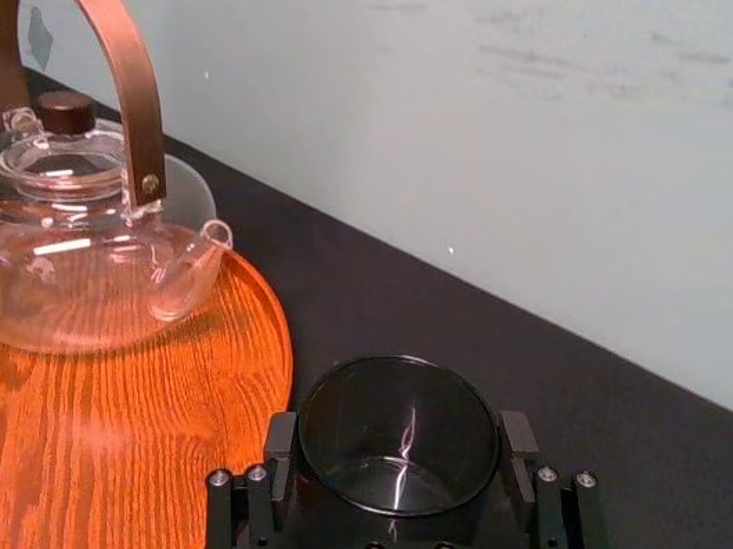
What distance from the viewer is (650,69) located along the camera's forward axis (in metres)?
0.288

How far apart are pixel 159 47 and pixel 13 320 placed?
381 mm

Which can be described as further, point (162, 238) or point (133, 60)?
point (162, 238)

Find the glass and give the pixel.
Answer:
(400, 411)

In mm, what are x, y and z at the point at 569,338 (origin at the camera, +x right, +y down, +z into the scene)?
(135, 42, 359)

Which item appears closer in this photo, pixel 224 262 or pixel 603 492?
pixel 603 492

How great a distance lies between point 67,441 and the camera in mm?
250

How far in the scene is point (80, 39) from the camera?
25.69 inches

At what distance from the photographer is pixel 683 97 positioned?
0.930 ft

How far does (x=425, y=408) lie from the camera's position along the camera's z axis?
0.655 feet

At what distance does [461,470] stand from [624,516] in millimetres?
114

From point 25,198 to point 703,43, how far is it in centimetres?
34.9

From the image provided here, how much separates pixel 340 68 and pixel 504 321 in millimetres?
228

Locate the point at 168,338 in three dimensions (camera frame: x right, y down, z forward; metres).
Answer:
(-0.114, 0.036, 0.314)

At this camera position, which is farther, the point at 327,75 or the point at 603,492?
the point at 327,75

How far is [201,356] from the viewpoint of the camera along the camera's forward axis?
1.002ft

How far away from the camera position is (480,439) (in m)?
0.182

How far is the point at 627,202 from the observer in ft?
1.052
